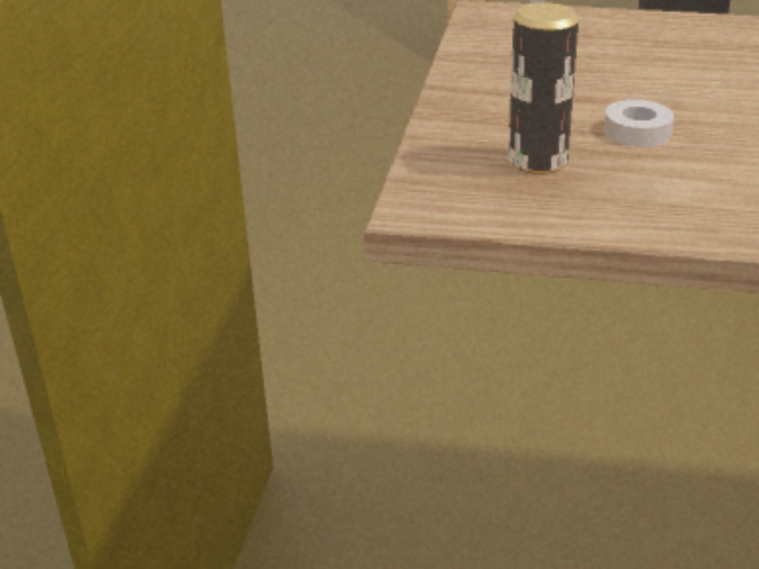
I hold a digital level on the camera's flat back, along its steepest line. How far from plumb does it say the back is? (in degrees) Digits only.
33
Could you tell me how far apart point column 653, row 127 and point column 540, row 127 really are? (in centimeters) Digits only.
12.4
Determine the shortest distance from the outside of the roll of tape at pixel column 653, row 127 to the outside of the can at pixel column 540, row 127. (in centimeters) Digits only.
5.7
